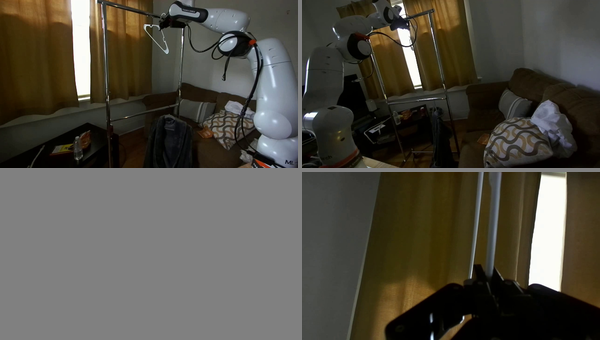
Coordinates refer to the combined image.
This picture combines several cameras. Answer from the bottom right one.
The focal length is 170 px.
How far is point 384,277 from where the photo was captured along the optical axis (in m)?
0.925

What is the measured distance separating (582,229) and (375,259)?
122.9 cm

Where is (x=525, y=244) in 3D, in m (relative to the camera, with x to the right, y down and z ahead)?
(0.408, -0.070, 0.957)

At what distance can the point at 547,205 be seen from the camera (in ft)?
3.471

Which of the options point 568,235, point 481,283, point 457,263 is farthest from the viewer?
point 568,235

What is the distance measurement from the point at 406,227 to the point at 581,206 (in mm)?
1066

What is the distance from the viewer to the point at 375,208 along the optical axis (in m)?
0.993

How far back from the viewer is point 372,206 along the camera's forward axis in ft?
3.517

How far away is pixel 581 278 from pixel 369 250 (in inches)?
47.91

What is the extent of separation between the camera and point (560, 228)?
1.032m

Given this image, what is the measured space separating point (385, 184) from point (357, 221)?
0.947 ft

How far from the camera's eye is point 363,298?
36.91 inches

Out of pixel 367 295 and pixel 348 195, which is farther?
pixel 348 195

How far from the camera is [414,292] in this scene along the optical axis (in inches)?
36.06

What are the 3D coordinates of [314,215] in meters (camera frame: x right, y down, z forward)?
(-0.835, -0.252, 1.037)

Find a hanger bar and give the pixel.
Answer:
[493, 226]

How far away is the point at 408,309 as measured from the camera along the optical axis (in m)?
0.901

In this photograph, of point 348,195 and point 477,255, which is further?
point 348,195
